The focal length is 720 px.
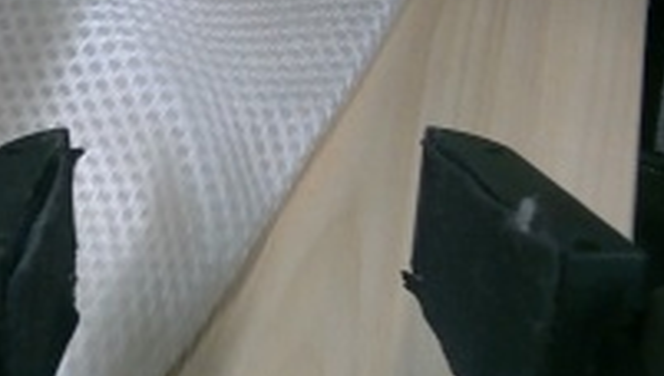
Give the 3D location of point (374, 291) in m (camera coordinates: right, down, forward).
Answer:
(0.008, 0.022, 0.158)

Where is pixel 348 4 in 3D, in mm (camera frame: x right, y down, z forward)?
(4, -45, 177)

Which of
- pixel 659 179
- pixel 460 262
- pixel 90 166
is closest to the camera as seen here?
pixel 460 262

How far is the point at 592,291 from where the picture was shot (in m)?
0.08

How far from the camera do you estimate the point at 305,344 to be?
150 mm

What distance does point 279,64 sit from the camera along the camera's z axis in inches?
6.50

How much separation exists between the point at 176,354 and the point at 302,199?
1.70 inches

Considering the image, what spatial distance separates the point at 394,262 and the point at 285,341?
3.0 cm

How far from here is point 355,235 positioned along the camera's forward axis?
161 millimetres

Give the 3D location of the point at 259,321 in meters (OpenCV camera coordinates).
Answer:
(-0.015, 0.027, 0.148)

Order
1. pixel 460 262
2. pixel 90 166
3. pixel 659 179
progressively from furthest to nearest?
pixel 659 179 > pixel 90 166 > pixel 460 262

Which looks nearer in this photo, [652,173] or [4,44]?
[4,44]

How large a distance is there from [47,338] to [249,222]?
74 mm

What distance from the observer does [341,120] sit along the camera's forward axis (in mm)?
170

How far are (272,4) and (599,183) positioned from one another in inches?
3.42

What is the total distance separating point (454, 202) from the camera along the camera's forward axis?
0.314ft

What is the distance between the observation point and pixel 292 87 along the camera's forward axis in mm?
164

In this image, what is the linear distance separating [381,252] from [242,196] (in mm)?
32

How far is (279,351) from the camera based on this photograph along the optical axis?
0.484ft

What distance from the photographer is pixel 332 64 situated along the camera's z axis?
170 mm

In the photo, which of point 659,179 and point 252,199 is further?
point 659,179

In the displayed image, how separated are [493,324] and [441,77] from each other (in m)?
0.10

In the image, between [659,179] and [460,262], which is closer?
[460,262]
